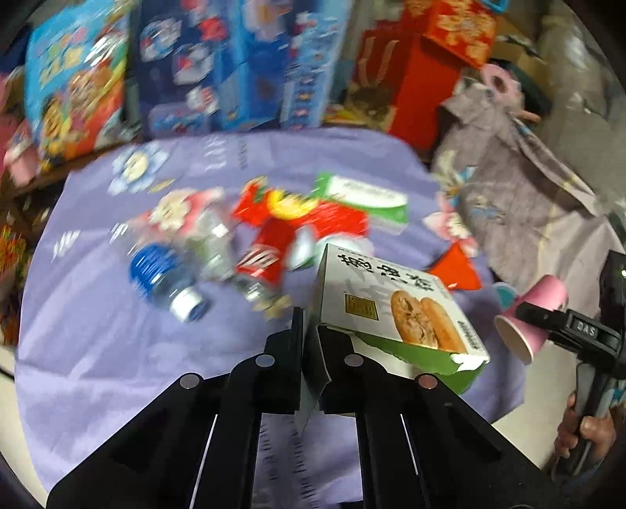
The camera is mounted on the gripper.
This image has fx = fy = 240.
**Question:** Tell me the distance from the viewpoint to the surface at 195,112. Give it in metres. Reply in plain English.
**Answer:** Depth: 0.400 metres.

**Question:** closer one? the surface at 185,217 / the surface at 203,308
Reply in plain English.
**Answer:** The surface at 203,308, by the look of it.

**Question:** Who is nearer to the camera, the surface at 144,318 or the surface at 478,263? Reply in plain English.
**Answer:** The surface at 144,318 is in front.

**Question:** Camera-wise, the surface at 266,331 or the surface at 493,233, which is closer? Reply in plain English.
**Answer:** The surface at 266,331 is closer to the camera.

